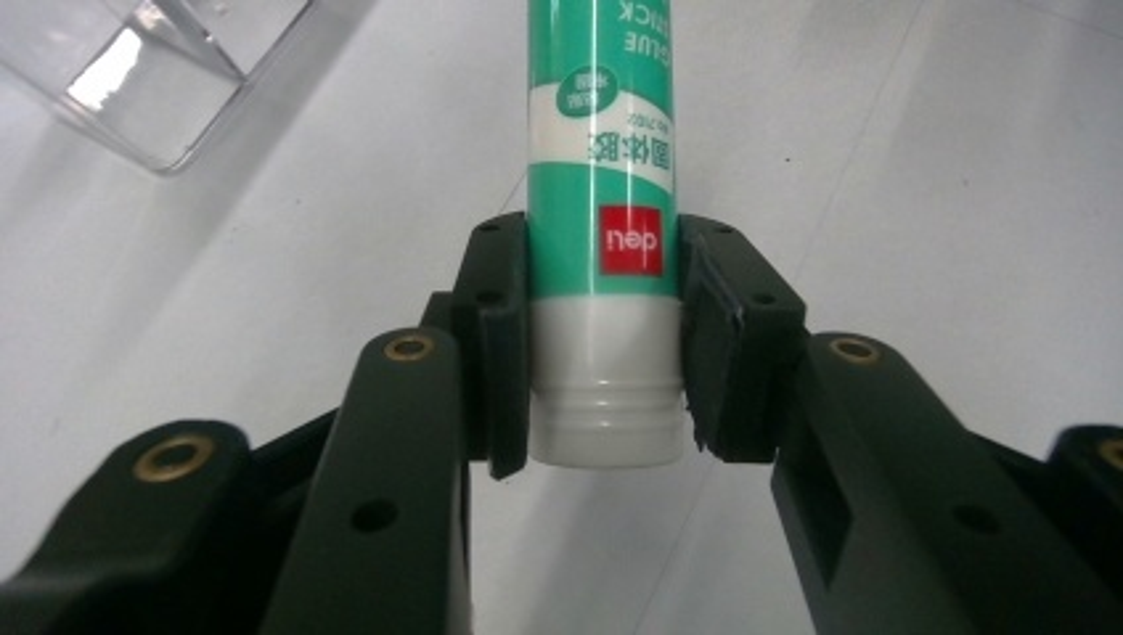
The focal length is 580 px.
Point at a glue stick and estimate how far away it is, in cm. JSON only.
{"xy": [605, 374], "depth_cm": 7.8}
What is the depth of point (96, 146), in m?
0.197
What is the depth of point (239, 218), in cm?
18.8
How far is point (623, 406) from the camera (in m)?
0.078
